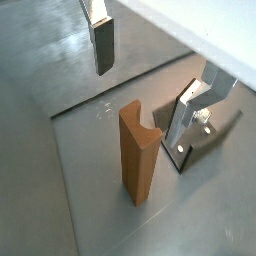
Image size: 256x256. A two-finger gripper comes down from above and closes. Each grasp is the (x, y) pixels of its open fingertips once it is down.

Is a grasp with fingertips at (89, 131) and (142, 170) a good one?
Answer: No

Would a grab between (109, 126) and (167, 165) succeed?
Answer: Yes

